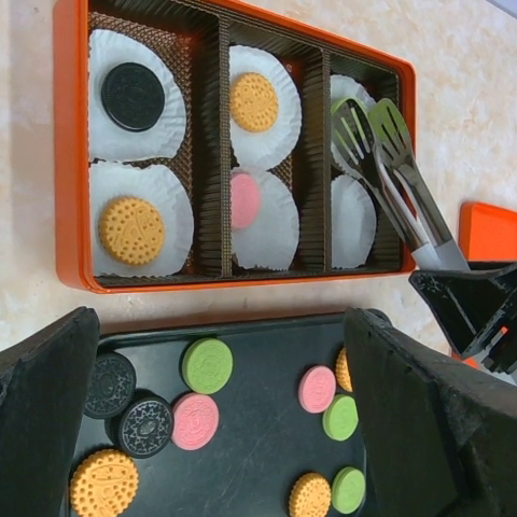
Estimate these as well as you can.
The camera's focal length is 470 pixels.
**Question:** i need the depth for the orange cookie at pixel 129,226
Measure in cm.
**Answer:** About 32.6 centimetres

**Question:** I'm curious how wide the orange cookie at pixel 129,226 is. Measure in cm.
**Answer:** About 4.8 centimetres

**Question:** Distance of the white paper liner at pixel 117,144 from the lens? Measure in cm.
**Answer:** About 32.7 centimetres

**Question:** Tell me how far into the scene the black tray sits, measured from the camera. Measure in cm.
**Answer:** About 39.6 centimetres

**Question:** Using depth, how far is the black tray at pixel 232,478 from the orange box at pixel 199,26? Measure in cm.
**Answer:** About 36.4 centimetres

